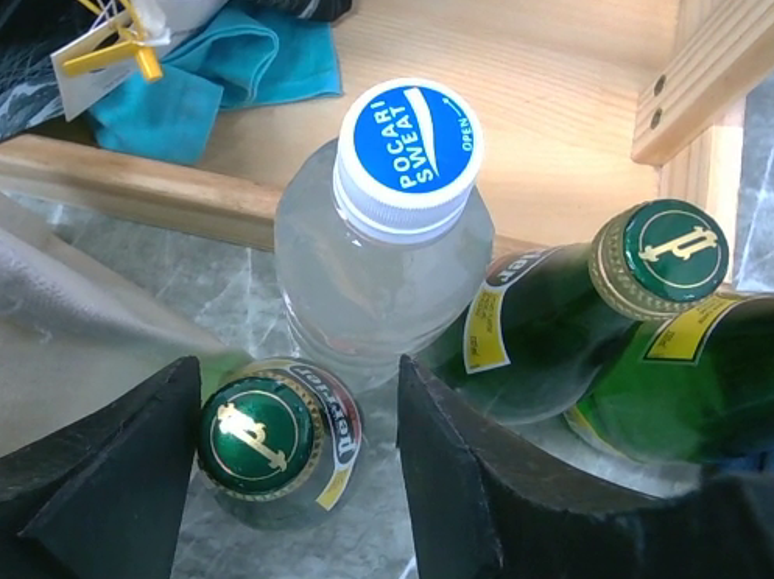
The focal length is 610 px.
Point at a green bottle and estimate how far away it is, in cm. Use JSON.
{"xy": [552, 313], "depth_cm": 18.3}
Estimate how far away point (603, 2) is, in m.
0.368
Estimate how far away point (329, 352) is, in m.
0.214
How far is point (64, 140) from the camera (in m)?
0.297
